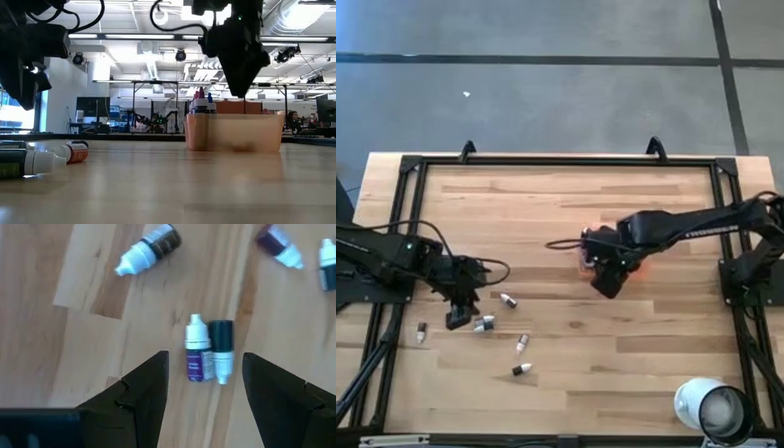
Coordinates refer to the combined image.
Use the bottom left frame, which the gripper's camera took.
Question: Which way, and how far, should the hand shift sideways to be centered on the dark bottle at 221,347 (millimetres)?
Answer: 13 millimetres right

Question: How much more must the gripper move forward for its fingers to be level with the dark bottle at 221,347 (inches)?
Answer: 2.3 inches

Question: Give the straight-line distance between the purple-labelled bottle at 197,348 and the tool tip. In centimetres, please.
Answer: 5.4 centimetres

